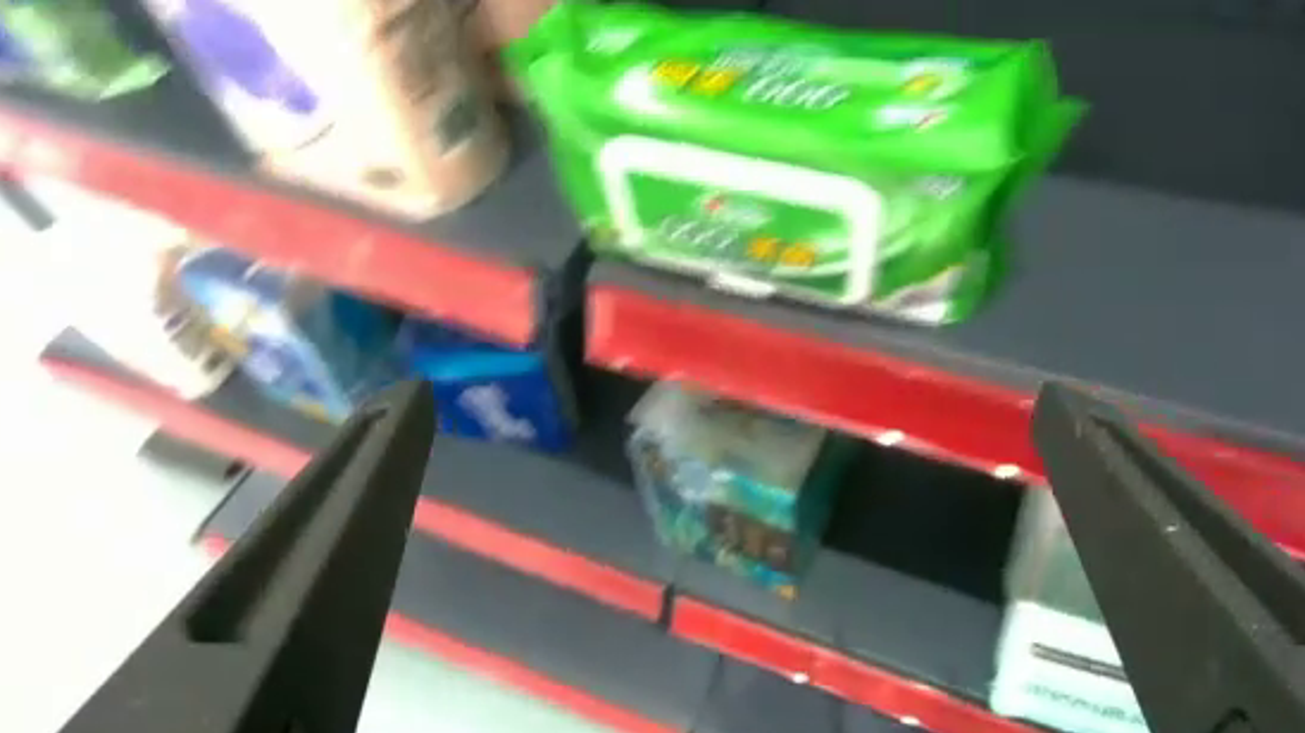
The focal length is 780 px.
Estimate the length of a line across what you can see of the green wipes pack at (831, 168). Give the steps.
Real size ≈ 19.4 cm
Opposite edges: (548, 141), (1022, 187)
Apparent size = √((1022 − 548)² + (187 − 141)²) = 476 px
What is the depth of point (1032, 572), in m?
0.614
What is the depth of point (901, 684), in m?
0.667
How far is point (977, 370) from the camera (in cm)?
32.6
